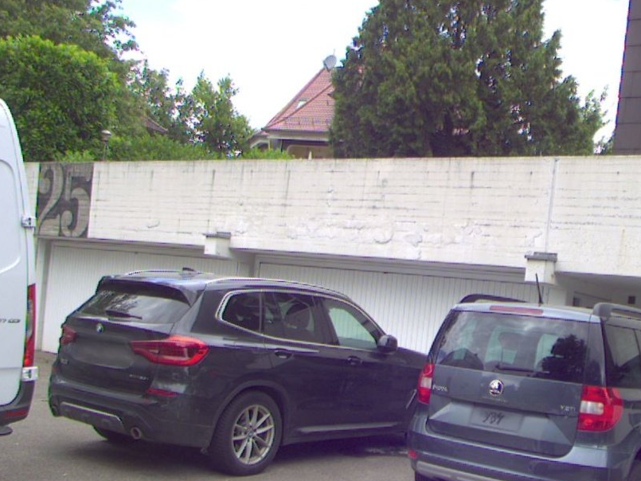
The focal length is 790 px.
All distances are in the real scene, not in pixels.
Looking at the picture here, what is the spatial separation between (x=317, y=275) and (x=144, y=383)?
6.03 m

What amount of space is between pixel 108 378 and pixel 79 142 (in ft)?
35.9

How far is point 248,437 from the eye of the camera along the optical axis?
21.7 feet

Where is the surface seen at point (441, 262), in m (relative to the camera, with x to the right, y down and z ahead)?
(1.57, 0.26, 10.07)

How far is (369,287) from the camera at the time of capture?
11474mm

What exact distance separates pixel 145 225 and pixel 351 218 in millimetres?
4270

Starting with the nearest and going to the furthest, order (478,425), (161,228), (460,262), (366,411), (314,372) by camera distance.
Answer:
(478,425)
(314,372)
(366,411)
(460,262)
(161,228)

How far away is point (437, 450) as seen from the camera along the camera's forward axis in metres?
5.29

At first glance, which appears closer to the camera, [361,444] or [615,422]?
[615,422]

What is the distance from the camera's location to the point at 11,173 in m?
5.80

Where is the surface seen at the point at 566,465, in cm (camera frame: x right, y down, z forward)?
(154, 135, 467)

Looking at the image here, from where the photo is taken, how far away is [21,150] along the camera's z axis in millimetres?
5840

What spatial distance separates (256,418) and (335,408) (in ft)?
3.08

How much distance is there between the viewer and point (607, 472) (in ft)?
15.1

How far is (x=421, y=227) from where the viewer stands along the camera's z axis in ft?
33.8

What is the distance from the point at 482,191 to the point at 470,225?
1.43 feet

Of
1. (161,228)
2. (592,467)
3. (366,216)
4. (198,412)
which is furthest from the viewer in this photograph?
(161,228)

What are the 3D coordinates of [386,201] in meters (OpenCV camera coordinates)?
(0.91, -0.51, 10.74)

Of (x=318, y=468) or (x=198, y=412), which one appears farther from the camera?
(x=318, y=468)

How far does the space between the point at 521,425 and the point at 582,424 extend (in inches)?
15.4

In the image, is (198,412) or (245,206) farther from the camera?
(245,206)

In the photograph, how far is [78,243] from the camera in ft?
52.2

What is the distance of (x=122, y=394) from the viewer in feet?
20.7
